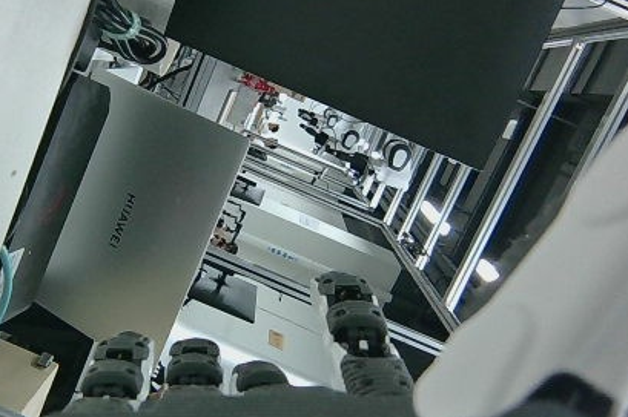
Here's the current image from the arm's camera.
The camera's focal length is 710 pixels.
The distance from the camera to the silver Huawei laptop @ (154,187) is 0.826 metres.
